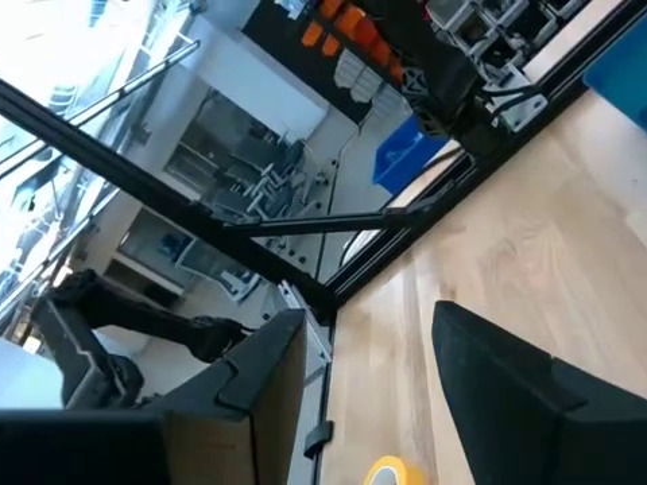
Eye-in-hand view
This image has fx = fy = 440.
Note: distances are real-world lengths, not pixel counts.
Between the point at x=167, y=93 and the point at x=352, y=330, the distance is 4551 mm.
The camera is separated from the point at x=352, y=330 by 662 mm.
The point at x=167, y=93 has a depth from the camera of 4538 mm.
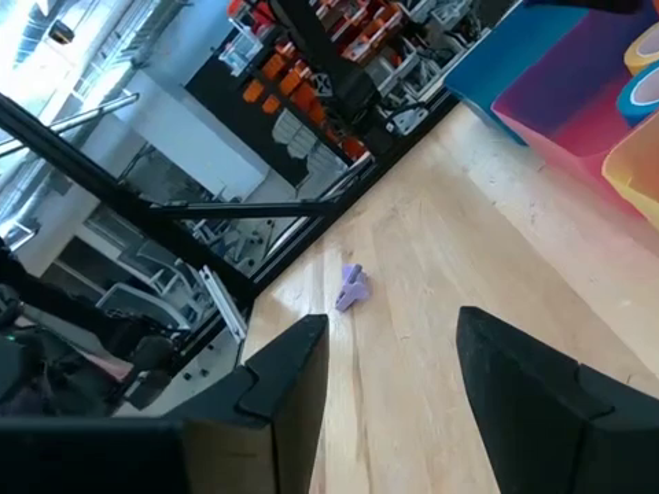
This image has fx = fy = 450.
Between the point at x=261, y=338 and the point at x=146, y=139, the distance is 4446 mm.
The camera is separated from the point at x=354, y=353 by 431 mm.
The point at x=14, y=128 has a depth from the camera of 669 mm.
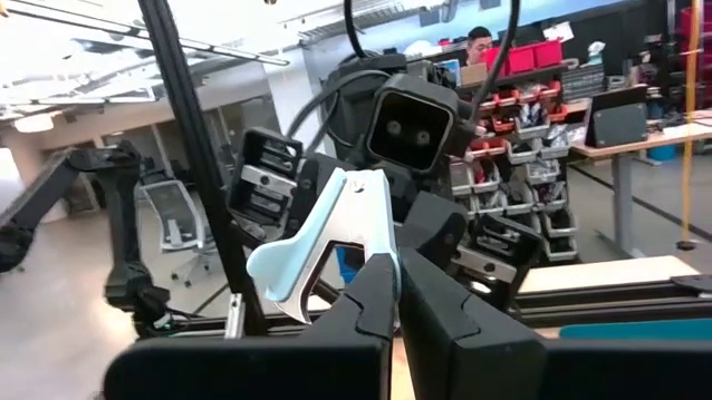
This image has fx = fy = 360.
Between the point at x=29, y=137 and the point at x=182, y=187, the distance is 2680 mm.
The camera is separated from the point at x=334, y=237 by 126 mm.
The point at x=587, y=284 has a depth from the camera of 592 mm.
